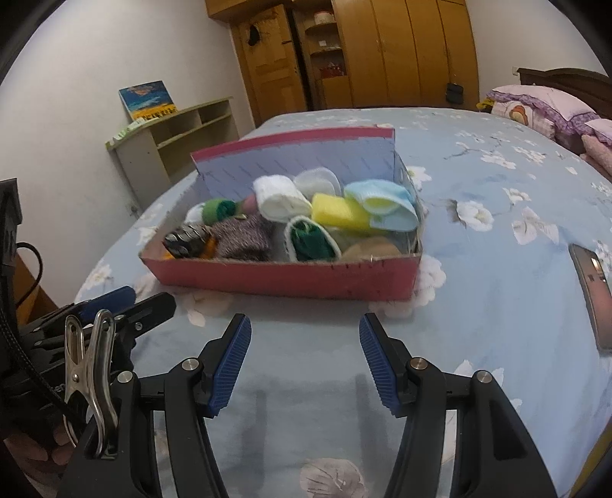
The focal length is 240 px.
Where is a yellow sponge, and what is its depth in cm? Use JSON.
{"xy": [330, 210], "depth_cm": 19.5}
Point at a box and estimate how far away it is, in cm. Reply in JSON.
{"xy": [358, 153], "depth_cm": 25.4}
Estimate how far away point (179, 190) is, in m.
0.475
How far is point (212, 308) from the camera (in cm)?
20.7
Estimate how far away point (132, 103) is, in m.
1.035
